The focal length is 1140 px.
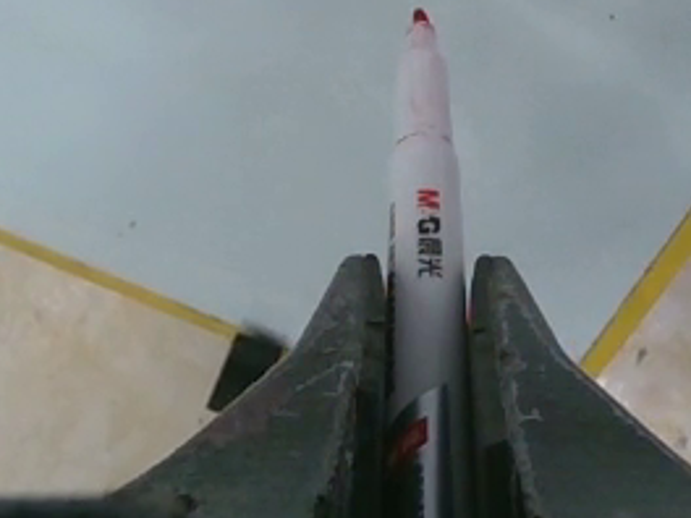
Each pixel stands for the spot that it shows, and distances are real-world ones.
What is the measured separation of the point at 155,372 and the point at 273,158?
0.118 metres

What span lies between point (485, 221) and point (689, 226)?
4.5 cm

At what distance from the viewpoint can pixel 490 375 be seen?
10.3 centimetres

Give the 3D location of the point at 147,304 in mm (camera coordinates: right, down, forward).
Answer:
(-58, 13, 351)

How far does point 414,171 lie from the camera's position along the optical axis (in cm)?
15.1

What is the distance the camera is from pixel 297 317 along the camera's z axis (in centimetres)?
30.9

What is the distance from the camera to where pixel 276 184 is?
0.265 meters

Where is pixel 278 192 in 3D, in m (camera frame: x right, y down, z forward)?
(-0.015, -0.016, 0.267)

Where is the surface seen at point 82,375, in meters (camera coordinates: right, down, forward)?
(-0.077, 0.034, 0.355)

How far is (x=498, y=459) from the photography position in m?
0.086

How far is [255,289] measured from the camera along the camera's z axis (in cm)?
30.3

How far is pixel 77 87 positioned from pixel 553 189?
0.361 ft

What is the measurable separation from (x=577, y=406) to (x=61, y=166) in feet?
0.706

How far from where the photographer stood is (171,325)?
1.150 feet

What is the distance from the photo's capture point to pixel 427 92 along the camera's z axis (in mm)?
164

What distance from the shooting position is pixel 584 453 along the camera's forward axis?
0.278ft
